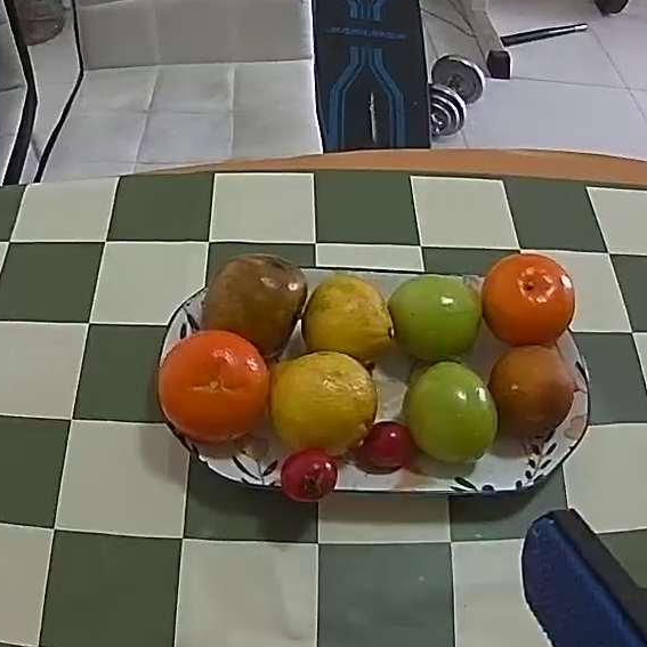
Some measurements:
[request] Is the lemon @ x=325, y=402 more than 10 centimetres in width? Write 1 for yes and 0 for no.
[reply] 0
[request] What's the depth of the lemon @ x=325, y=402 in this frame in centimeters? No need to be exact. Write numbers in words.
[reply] thirty-eight centimetres
